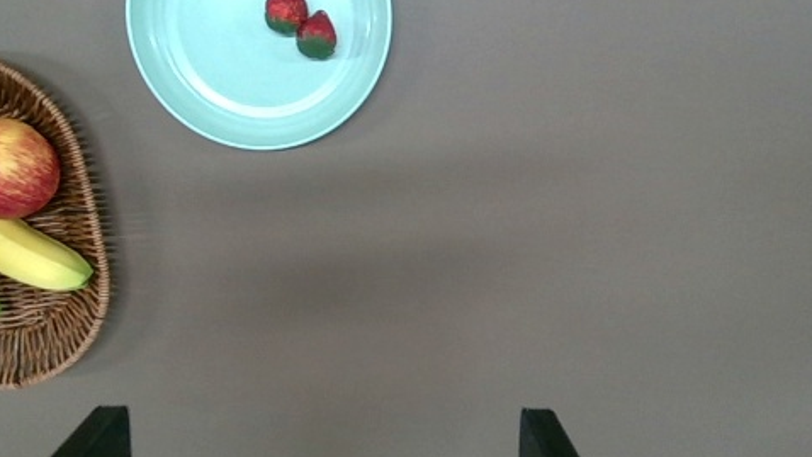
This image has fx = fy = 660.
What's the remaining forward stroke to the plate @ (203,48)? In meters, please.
0.363 m or so.

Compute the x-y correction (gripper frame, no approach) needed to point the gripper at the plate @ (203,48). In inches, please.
The gripper should go 4.7 in to the left and 5.1 in up.

